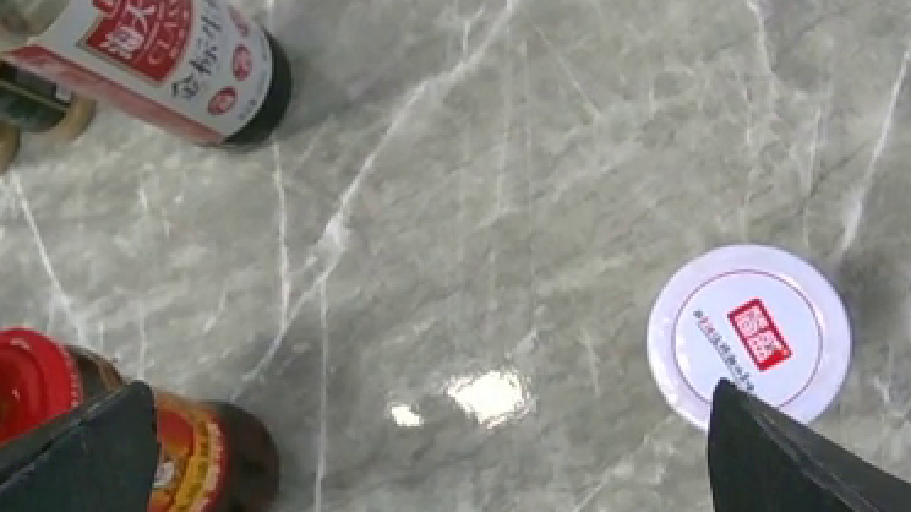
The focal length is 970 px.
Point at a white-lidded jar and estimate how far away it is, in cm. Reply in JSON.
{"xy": [748, 314], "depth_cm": 29.7}
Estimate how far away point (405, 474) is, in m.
0.425
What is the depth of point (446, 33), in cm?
44.1
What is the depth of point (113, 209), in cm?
48.3
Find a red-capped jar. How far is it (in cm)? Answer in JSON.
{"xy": [214, 481], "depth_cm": 39.0}
